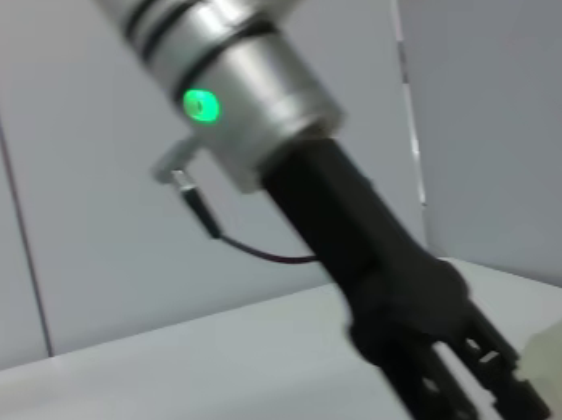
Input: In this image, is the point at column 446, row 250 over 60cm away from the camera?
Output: Yes
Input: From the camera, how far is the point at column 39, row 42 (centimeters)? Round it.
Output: 87
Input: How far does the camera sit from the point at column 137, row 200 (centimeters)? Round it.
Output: 92
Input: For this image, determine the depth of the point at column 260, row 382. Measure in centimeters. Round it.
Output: 74
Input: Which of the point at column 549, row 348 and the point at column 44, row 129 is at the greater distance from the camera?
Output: point at column 44, row 129
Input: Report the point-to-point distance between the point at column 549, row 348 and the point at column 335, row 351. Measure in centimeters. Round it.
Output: 24
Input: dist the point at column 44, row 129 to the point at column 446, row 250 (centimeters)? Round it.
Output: 43
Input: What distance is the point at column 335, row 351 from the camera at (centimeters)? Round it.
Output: 77
